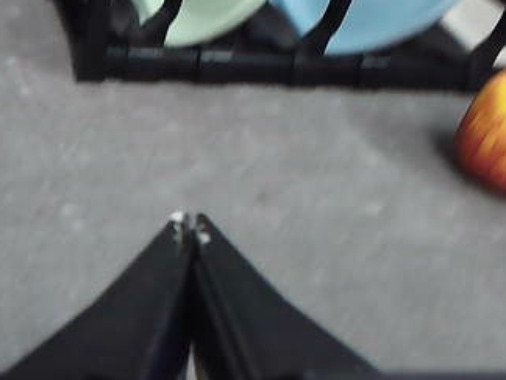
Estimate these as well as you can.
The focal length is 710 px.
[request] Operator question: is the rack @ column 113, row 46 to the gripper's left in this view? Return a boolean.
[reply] true
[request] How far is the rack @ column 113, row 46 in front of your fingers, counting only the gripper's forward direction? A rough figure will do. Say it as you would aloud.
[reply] eleven inches
